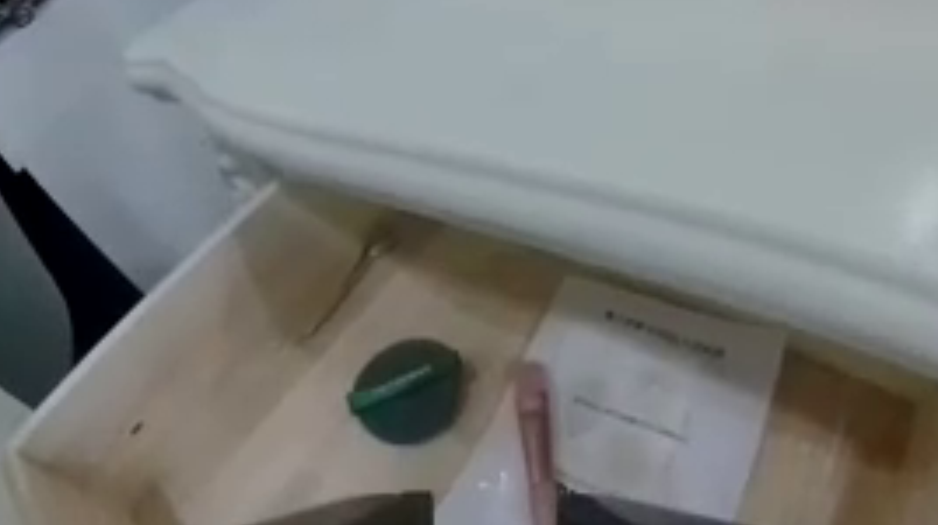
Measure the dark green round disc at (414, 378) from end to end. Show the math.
True size ≈ 4.9 cm
Edges: (385, 438), (432, 344)
Size in pixels = √((432 - 385)² + (438 - 344)²) = 105 px
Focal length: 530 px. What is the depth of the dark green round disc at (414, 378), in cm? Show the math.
Depth = focal length · true size / size in pixels = 530 · 4.9 / 105 = 24.7 cm
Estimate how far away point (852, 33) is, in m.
0.147
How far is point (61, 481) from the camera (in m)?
0.190
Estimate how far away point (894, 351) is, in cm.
9.6
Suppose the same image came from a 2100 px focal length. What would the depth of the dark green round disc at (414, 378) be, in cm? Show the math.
Depth = focal length · true size / size in pixels = 2100 · 4.9 / 105 = 98.0 cm
